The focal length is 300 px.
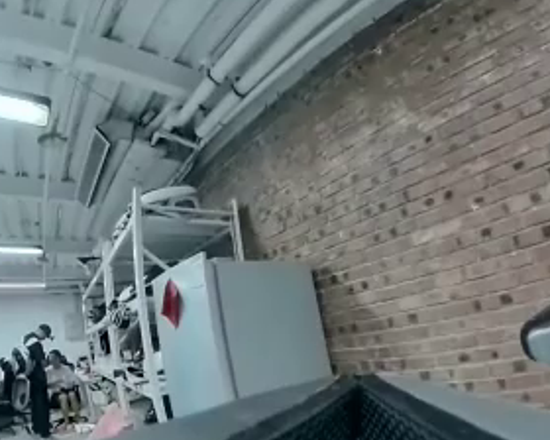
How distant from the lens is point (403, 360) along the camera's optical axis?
103.7 cm

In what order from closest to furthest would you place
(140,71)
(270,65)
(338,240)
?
(338,240) < (270,65) < (140,71)

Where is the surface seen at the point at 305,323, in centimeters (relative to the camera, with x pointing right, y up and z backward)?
(12.0, -44.5, -123.3)

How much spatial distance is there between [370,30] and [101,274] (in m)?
2.712

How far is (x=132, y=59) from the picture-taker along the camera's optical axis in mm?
1683

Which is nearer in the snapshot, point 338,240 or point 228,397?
point 228,397

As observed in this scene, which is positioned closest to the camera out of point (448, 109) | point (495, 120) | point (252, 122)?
point (495, 120)

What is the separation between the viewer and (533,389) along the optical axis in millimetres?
645

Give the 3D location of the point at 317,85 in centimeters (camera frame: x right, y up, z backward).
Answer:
(21.0, 74.8, -156.1)

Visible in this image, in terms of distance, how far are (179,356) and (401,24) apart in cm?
175.1

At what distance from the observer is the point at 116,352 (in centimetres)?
200.8

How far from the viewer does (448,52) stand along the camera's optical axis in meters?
0.982

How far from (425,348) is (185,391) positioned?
96.3 cm

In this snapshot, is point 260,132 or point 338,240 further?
point 260,132

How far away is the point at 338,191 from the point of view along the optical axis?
4.499 feet

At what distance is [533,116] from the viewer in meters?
0.729

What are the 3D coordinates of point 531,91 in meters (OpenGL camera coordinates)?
(0.851, 0.468, -0.732)

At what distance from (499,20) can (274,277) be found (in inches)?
54.74

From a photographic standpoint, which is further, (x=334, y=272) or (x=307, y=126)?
(x=307, y=126)

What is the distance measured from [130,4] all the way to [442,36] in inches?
64.47

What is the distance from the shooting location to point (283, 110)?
5.764 ft

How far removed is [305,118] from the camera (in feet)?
5.256

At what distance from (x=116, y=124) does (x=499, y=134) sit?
240.9cm
